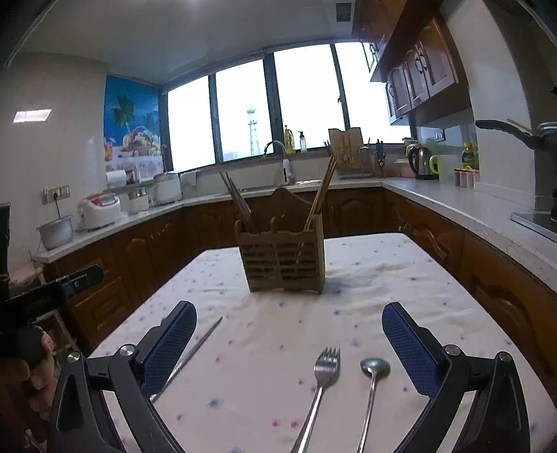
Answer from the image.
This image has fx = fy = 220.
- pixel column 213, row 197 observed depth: 158.1 cm
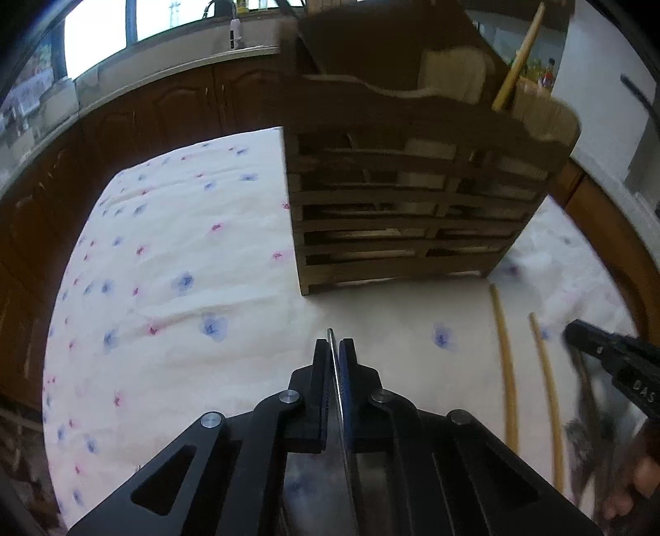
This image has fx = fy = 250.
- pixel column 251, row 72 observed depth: 69.5 cm
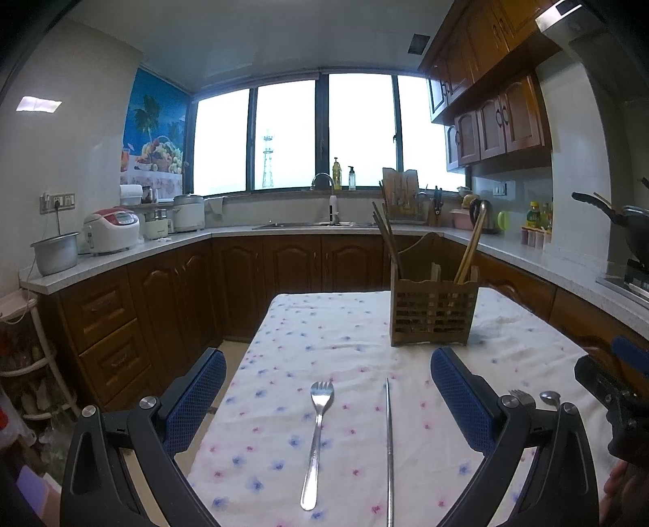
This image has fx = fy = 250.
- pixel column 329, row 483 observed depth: 17.0 cm
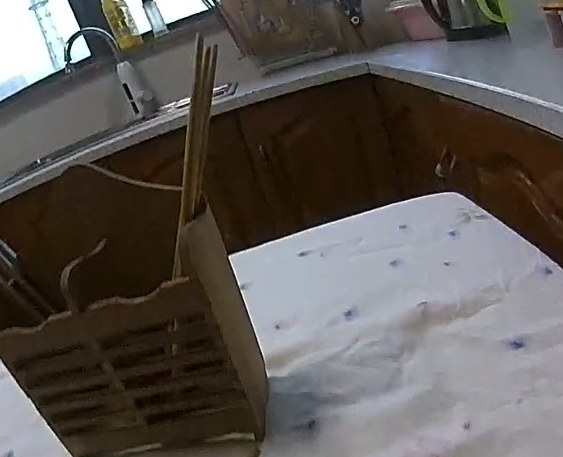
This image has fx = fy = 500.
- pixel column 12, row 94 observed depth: 173.3 cm
